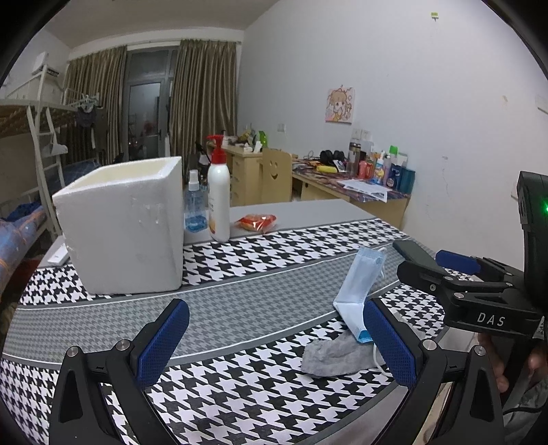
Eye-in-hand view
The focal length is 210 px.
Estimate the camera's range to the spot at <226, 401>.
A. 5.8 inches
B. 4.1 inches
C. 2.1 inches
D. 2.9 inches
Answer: A
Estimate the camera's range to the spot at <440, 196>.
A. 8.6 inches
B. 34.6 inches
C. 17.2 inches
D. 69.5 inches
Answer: B
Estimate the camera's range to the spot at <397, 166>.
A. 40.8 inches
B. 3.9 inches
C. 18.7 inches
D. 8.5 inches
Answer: A
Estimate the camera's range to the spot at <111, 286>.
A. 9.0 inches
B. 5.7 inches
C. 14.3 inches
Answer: A
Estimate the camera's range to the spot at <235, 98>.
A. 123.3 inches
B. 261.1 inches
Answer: A
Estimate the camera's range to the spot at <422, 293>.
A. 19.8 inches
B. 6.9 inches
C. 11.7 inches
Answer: C
